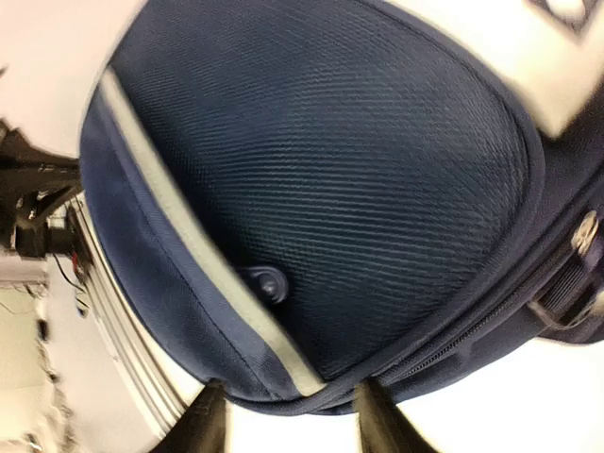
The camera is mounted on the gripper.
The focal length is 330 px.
Can you tell how far the surface at column 262, row 431 is from the camera? (Unit: cm) A rough figure will do. Number only.
29
If I drew a straight line from the surface at column 464, row 254 to the surface at column 163, row 377, how long would it be? (Unit: cm) A rough figure will do. Number only.
42
Tell me the distance from the camera to the surface at column 71, row 18. (Unit: cm) A rough figure will do. Number only.
45
What depth would a depth sensor at the camera report for the surface at column 135, row 357? (Unit: cm) A rough figure will do. Number only.
41
